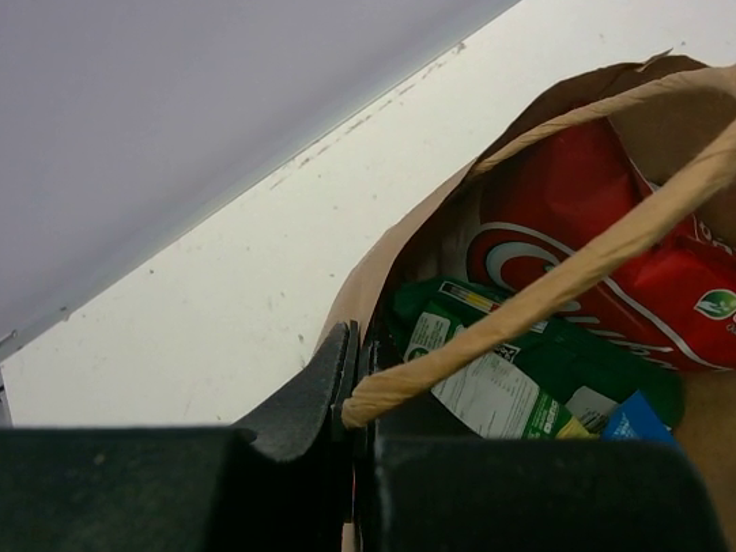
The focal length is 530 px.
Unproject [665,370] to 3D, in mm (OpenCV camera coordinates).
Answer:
(155, 49, 268)

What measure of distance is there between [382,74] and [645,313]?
1.662ft

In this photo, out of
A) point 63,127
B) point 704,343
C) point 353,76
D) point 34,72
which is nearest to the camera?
point 704,343

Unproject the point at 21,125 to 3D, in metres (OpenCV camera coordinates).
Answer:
(-0.311, -0.135, 0.482)

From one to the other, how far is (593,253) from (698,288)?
0.178m

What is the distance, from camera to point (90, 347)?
23.12 inches

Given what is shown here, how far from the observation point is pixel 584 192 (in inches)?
8.08

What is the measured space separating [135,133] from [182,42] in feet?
0.351

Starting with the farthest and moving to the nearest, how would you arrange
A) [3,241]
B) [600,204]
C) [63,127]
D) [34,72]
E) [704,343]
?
1. [3,241]
2. [63,127]
3. [34,72]
4. [704,343]
5. [600,204]

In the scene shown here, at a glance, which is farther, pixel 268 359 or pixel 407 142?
pixel 407 142

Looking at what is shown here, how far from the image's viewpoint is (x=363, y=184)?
578 mm

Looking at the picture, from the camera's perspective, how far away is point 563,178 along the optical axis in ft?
0.669

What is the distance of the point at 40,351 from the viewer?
1.988 ft

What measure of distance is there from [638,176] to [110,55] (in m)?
0.461

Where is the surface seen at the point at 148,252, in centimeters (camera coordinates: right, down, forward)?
(-25.5, -2.8, 62.6)

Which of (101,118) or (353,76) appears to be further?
(353,76)

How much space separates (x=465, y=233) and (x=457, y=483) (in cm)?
20.9

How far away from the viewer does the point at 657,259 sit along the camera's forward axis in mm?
212

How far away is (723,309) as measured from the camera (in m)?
0.219

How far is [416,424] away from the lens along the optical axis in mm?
86

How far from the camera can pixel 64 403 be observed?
56.6cm

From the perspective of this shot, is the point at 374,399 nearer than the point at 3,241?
Yes

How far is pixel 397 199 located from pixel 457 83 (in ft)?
0.538
